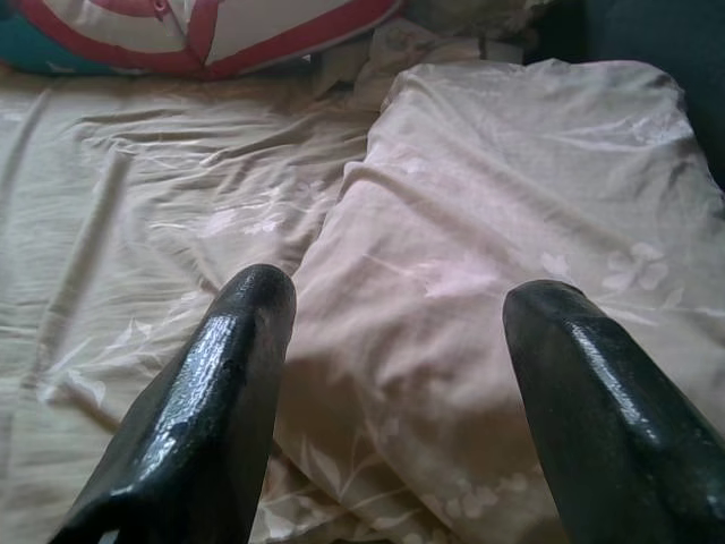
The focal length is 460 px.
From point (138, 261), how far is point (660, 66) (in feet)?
2.337

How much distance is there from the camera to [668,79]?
0.547m

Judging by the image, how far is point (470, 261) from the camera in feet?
1.122

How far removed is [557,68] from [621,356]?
0.629m

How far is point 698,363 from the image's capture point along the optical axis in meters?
0.252

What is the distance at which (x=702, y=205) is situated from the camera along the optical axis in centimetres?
36.9

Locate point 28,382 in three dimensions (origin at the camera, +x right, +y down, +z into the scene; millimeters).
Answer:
(-288, 93, 388)

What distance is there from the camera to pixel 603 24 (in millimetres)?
714

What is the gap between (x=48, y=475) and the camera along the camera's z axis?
1.078 feet

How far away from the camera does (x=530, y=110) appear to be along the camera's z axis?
1.715 feet

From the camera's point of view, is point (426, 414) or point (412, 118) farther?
point (412, 118)

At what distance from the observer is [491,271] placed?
33.1cm

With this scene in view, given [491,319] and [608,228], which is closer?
[491,319]

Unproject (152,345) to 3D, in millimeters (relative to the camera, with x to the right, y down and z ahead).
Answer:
(-194, 66, 415)

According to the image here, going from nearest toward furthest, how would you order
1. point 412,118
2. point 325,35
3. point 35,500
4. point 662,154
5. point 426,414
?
point 426,414
point 35,500
point 662,154
point 412,118
point 325,35

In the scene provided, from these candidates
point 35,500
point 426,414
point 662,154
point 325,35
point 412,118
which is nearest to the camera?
point 426,414

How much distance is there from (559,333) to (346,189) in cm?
42.2

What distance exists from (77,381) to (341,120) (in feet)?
1.726

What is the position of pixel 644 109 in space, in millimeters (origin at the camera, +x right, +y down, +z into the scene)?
(300, -177, 486)

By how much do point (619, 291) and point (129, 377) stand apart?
387 millimetres

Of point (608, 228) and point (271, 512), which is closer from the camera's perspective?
point (271, 512)

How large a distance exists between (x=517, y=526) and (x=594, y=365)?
23.5cm

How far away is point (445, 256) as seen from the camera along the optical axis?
35.0 centimetres
